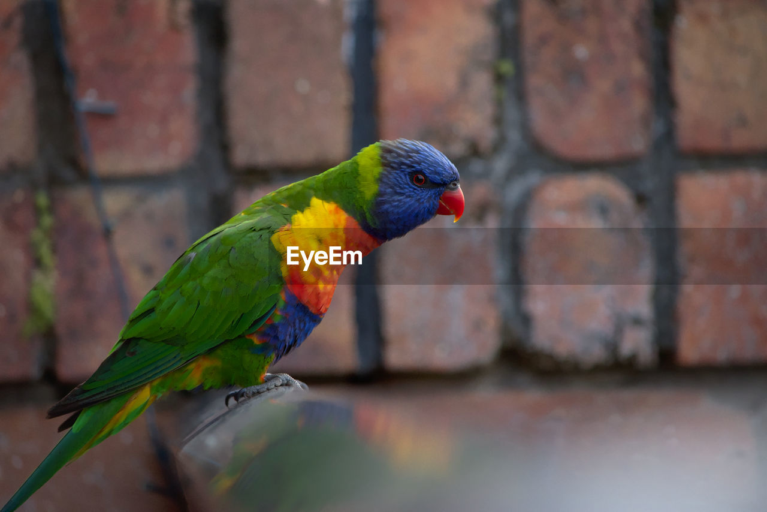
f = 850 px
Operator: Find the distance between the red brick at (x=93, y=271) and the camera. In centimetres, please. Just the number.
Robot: 49.8
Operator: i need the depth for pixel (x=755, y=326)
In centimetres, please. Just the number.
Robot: 50.5
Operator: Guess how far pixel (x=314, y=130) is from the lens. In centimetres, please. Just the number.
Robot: 49.3
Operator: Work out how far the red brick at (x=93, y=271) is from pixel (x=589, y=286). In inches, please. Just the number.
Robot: 11.5
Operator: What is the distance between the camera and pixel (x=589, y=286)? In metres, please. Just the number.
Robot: 0.505
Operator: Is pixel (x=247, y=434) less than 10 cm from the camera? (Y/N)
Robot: N
